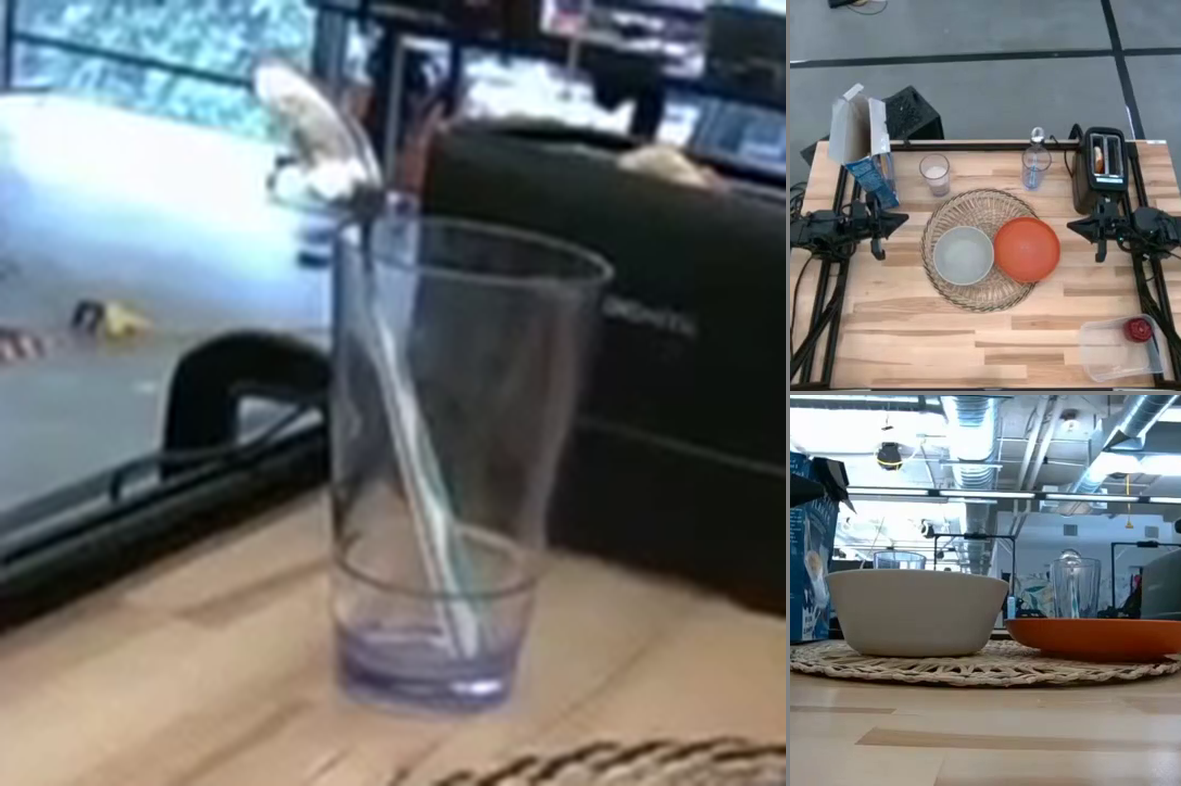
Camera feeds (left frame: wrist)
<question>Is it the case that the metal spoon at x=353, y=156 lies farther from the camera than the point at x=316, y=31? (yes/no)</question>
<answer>no</answer>
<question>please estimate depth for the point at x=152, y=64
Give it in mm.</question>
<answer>5434 mm</answer>
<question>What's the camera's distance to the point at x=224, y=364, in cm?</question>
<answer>75.0 cm</answer>
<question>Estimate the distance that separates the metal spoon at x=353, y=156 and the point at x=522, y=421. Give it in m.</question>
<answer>0.108 m</answer>
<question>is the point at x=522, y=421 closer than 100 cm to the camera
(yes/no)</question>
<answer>yes</answer>
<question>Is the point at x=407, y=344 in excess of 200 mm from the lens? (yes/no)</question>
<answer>yes</answer>
